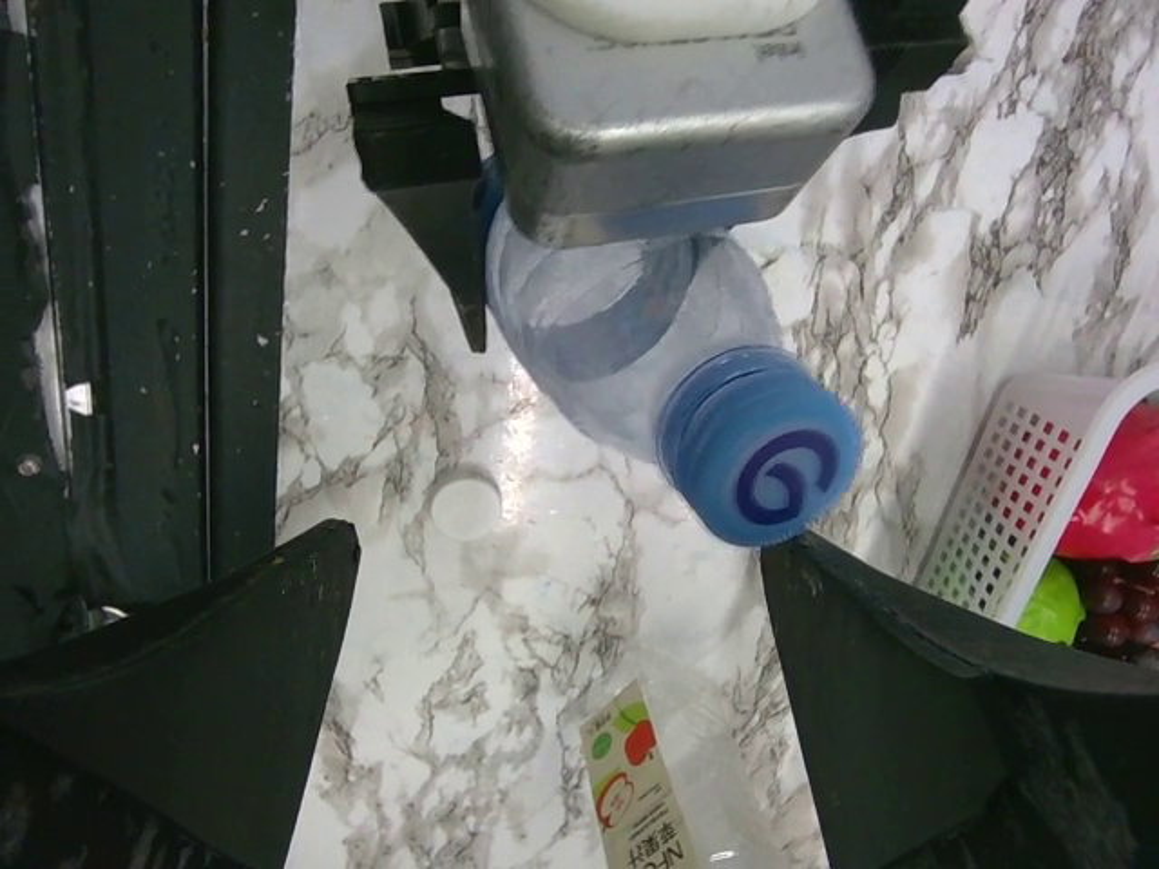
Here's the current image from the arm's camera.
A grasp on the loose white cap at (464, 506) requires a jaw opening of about 3.8 centimeters.
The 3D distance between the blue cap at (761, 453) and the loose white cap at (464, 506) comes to 29.4 centimeters.
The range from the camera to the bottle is 14.2 centimeters.
